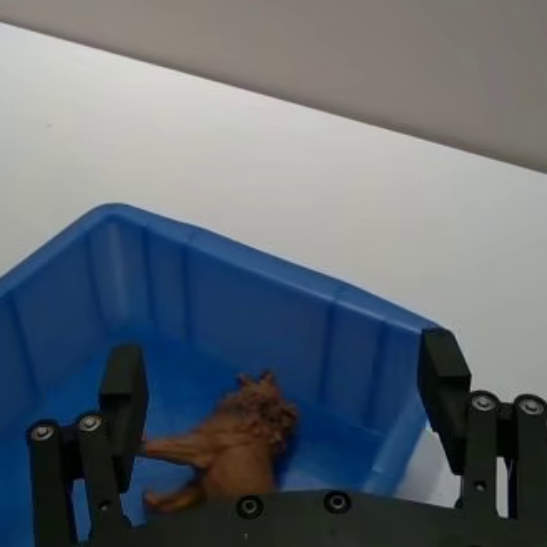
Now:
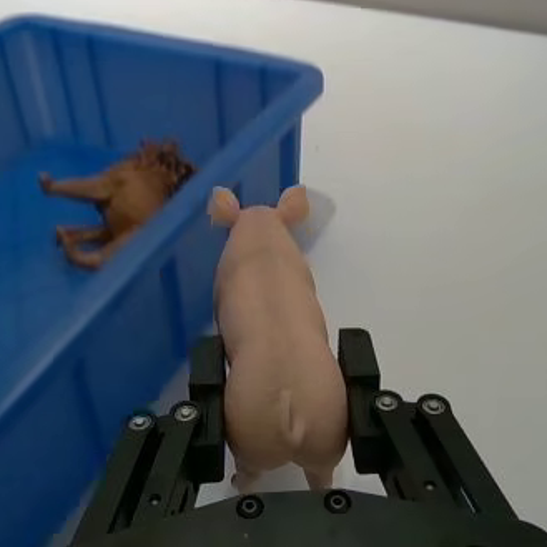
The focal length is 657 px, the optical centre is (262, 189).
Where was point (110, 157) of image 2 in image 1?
[192, 362]
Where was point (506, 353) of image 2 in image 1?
out of view
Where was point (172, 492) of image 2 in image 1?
on the gripper
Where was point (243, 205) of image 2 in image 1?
hidden
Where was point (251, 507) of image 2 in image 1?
on the gripper
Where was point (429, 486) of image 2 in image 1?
on the gripper
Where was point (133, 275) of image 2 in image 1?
out of view
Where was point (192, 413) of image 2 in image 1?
on the gripper
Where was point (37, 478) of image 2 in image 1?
out of view
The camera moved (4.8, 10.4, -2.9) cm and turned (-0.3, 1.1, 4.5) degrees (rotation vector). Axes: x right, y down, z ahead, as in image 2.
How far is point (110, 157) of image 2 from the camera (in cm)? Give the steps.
In image 1: (192, 362)
Lens distortion: small
Without the rotation = (192, 362) rotated by (0.3, -1.1, -4.5) degrees = (193, 364)
Disparity in y = 364 − 157 = 207 px
Pixels from centre = 364 − 189 = 175 px
Depth = (focal length × move down − pixels from centre × move ahead) / disparity = (657 × 10.4 − 175 × (-2.9)) / 207 = (6832.8 − (-507.5)) / 207 = 7340.3 / 207 = 35.5 cm
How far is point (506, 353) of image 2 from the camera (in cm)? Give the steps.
In image 1: out of view, so can't triangulate
Depth ≈ 25.2 cm
